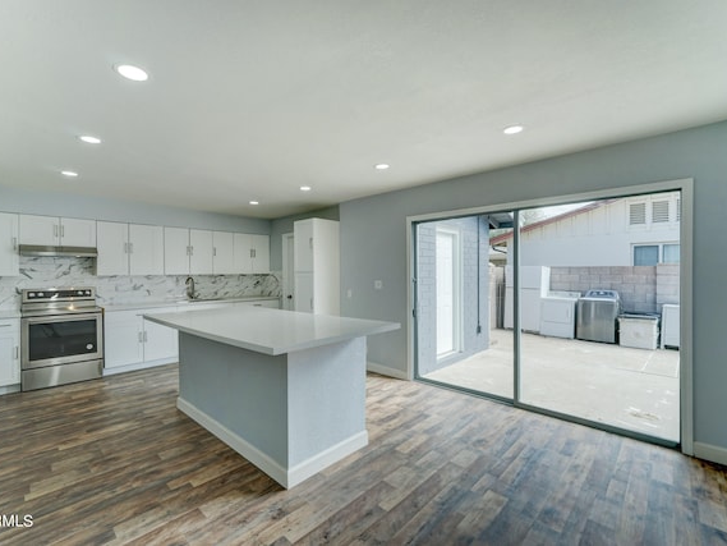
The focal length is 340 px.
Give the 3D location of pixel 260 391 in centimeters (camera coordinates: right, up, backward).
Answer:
(-74, -84, -240)

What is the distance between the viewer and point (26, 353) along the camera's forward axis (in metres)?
3.81

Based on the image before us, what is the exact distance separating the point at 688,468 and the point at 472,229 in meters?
3.31

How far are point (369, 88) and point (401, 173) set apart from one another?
5.67ft

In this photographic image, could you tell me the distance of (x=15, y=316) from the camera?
12.3 feet

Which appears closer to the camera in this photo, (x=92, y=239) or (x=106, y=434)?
(x=106, y=434)

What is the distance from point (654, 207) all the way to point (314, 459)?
335 cm

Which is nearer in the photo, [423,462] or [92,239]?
[423,462]

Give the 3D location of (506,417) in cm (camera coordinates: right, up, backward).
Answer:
(132, -134, -325)

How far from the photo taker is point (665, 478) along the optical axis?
2.32 m

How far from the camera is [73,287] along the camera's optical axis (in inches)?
177

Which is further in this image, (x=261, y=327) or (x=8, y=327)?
(x=8, y=327)

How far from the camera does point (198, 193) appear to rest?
4.34 metres

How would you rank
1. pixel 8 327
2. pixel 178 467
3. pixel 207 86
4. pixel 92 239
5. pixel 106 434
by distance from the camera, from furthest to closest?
pixel 92 239, pixel 8 327, pixel 106 434, pixel 178 467, pixel 207 86

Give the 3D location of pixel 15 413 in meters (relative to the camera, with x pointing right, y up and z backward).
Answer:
(-3.40, -1.37, -3.22)

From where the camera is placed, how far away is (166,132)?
244 centimetres

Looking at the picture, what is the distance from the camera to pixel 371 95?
201cm

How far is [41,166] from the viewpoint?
3184 millimetres

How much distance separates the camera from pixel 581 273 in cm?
347

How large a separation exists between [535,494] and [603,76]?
2416 mm

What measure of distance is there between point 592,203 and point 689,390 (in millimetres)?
1604

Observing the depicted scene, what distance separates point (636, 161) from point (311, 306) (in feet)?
12.8

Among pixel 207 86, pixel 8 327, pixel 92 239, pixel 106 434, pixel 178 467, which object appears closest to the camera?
pixel 207 86
